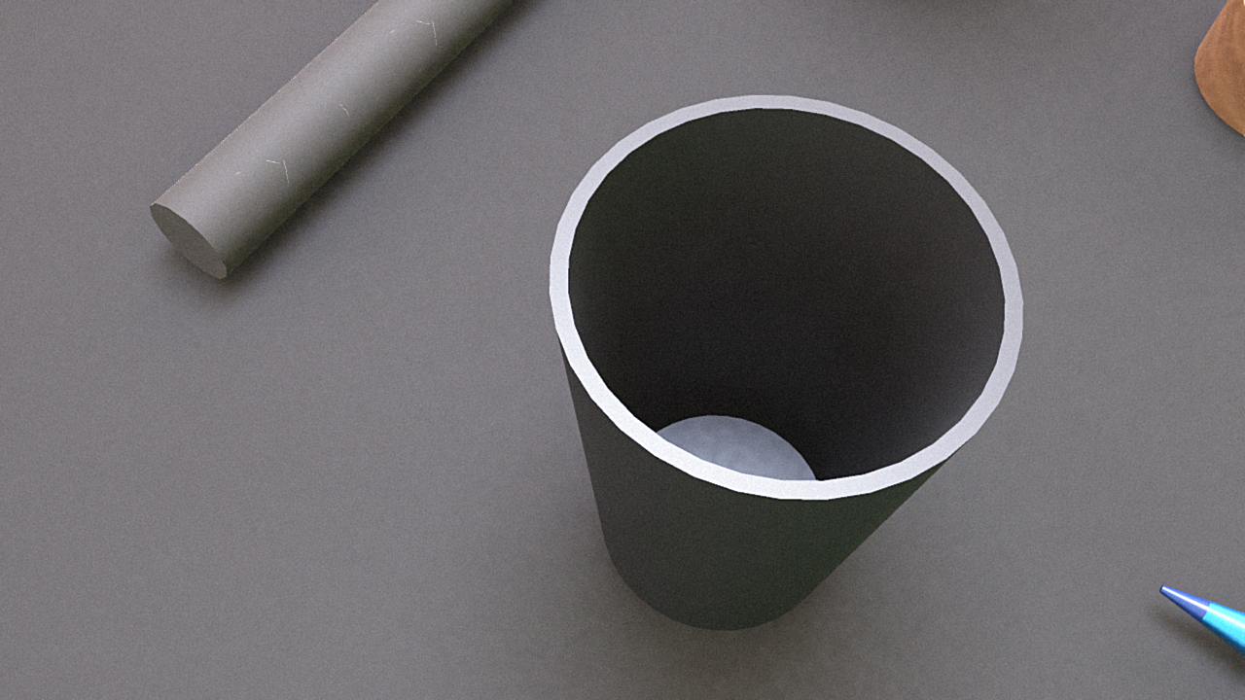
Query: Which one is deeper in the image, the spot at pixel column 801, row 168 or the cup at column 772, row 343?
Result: the cup at column 772, row 343
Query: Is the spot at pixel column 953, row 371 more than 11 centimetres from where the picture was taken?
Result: yep
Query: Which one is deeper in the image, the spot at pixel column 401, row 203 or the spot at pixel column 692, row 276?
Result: the spot at pixel column 401, row 203
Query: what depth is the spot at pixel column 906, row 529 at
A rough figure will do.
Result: 31 centimetres
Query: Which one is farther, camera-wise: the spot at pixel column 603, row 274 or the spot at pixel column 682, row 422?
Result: the spot at pixel column 682, row 422
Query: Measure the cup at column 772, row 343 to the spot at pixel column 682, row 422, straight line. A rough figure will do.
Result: 4 centimetres
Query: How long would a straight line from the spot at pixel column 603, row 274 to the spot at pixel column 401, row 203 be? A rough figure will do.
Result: 12 centimetres
